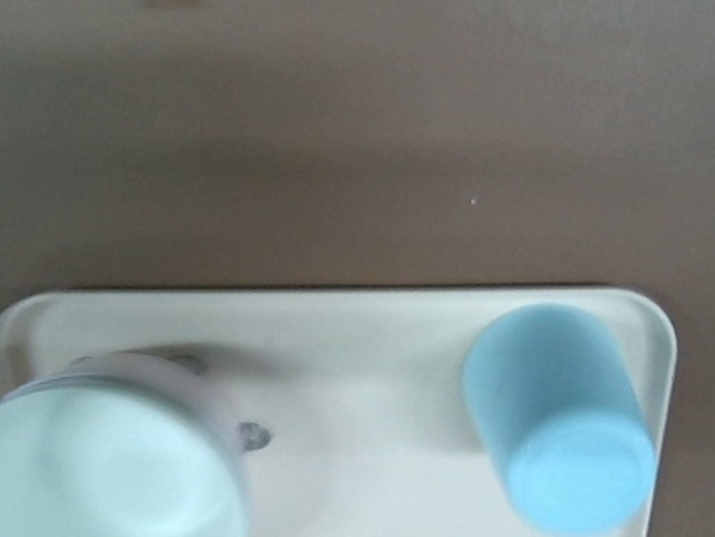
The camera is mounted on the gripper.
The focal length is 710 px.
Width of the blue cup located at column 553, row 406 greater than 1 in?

yes

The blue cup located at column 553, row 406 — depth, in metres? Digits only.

0.25

